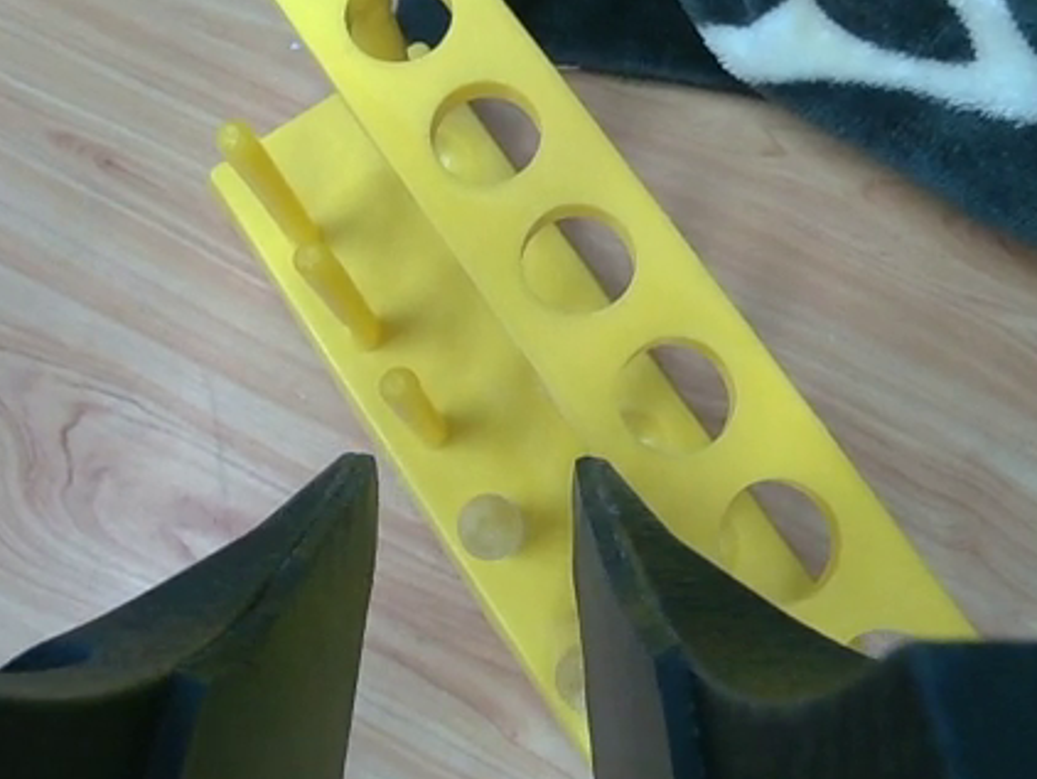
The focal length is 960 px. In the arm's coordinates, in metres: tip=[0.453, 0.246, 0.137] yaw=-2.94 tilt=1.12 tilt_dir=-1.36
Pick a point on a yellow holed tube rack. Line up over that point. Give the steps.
Yellow holed tube rack: at (426, 264)
Where the gripper would land: (491, 528)
Error right in the picture ≈ -0.019 m
Error up in the picture ≈ 0.072 m
Picture right, in the arm's axes = (cos(yaw), sin(yaw)) = (cos(-2.94), sin(-2.94)) = (-0.980, -0.200)
Picture up, in the arm's axes = (-sin(yaw), cos(yaw)) = (0.200, -0.980)
Move = error right × picture right + error up × picture up = -0.019 × (-0.980, -0.200) + 0.072 × (0.200, -0.980) = (0.033, -0.067) m
Goal = tip + move = (0.453, 0.246) + (0.033, -0.067) = (0.486, 0.179) m
Length of the move = √(0.033² + (-0.067)²) = 0.075 m
Lined up before the move (within 0.02 m)? 0.075 ≥ 0.02, so no
